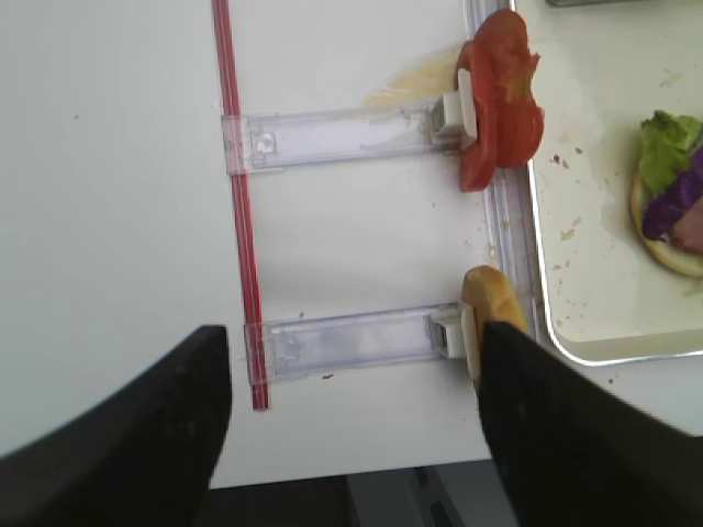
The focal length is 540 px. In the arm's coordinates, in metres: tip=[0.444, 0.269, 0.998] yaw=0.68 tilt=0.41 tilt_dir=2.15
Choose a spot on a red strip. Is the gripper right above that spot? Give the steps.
Red strip: at (245, 231)
Where the gripper would land: (335, 293)
Error right in the image ≈ -0.059 m
Error up in the image ≈ 0.041 m
Image right, in the arm's axes = (cos(yaw), sin(yaw)) = (cos(0.68), sin(0.68)) = (0.778, 0.629)
Image up, in the arm's axes = (-sin(yaw), cos(yaw)) = (-0.629, 0.778)
Move = error right * image right + error up * image up = -0.059 * (0.778, 0.629) + 0.041 * (-0.629, 0.778) = (-0.072, -0.005) m
Goal = tip + move = (0.444, 0.269) + (-0.072, -0.005) = (0.372, 0.264) m
Length of the move = sqrt((-0.072)^2 + (-0.005)^2) = 0.072 m
Lined up (within 0.02 m)? 0.072 >= 0.02, so no
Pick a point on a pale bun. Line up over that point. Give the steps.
Pale bun: at (687, 264)
Where the gripper would land: (335, 293)
Error right in the image ≈ 0.221 m
Error up in the image ≈ 0.017 m
Image right, in the arm's axes = (cos(yaw), sin(yaw)) = (cos(0.68), sin(0.68)) = (0.778, 0.629)
Image up, in the arm's axes = (-sin(yaw), cos(yaw)) = (-0.629, 0.778)
Move = error right * image right + error up * image up = 0.221 * (0.778, 0.629) + 0.017 * (-0.629, 0.778) = (0.161, 0.152) m
Goal = tip + move = (0.444, 0.269) + (0.161, 0.152) = (0.605, 0.421) m
Length of the move = sqrt(0.161^2 + 0.152^2) = 0.221 m
Lined up before moving (within 0.02 m)? 0.221 >= 0.02, so no
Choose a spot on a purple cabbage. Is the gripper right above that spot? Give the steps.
Purple cabbage: at (667, 208)
Where the gripper would land: (335, 293)
Error right in the image ≈ 0.199 m
Error up in the image ≈ 0.051 m
Image right, in the arm's axes = (cos(yaw), sin(yaw)) = (cos(0.68), sin(0.68)) = (0.778, 0.629)
Image up, in the arm's axes = (-sin(yaw), cos(yaw)) = (-0.629, 0.778)
Move = error right * image right + error up * image up = 0.199 * (0.778, 0.629) + 0.051 * (-0.629, 0.778) = (0.123, 0.165) m
Goal = tip + move = (0.444, 0.269) + (0.123, 0.165) = (0.567, 0.434) m
Length of the move = sqrt(0.123^2 + 0.165^2) = 0.206 m
Lined up (within 0.02 m)? 0.206 >= 0.02, so no
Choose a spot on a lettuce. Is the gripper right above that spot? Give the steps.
Lettuce: at (667, 136)
Where the gripper would land: (335, 293)
Error right in the image ≈ 0.189 m
Error up in the image ≈ 0.090 m
Image right, in the arm's axes = (cos(yaw), sin(yaw)) = (cos(0.68), sin(0.68)) = (0.778, 0.629)
Image up, in the arm's axes = (-sin(yaw), cos(yaw)) = (-0.629, 0.778)
Move = error right * image right + error up * image up = 0.189 * (0.778, 0.629) + 0.090 * (-0.629, 0.778) = (0.090, 0.189) m
Goal = tip + move = (0.444, 0.269) + (0.090, 0.189) = (0.534, 0.458) m
Length of the move = sqrt(0.090^2 + 0.189^2) = 0.209 m
Lined up (within 0.02 m)? 0.209 >= 0.02, so no
